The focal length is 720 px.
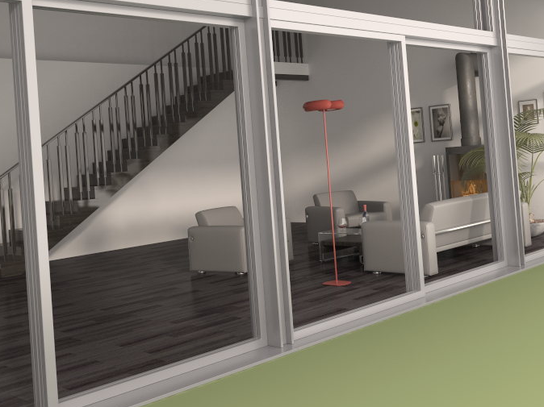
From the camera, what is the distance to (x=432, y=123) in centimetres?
1140

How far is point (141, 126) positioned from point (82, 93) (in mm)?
1086

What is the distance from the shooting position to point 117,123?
10588 millimetres

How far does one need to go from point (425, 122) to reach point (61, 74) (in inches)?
228

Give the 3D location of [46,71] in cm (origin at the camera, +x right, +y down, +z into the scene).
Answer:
(-340, -200, 1088)

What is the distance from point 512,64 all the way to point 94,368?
7844 mm

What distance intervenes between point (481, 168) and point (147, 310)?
516cm

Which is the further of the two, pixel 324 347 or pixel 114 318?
pixel 114 318

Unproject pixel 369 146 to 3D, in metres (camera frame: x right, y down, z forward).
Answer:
(1.70, -1.00, 12.42)

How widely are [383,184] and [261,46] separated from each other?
25.8ft

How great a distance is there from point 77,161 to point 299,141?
480cm

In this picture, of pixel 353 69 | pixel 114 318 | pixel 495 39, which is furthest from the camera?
pixel 353 69

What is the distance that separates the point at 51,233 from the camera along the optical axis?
9.91 m

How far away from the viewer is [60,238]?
32.8ft

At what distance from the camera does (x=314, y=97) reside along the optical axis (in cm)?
1326

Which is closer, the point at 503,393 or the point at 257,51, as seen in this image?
the point at 503,393

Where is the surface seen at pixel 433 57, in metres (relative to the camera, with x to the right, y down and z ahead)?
(2.60, -2.35, 11.26)

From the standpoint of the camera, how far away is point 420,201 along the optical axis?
11.7 m

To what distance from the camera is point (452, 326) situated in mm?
5044

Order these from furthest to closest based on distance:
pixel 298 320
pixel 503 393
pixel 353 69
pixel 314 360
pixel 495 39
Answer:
pixel 353 69 → pixel 495 39 → pixel 298 320 → pixel 314 360 → pixel 503 393

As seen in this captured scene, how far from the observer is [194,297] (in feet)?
22.8

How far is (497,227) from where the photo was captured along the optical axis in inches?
279

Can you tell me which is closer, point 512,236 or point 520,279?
point 520,279
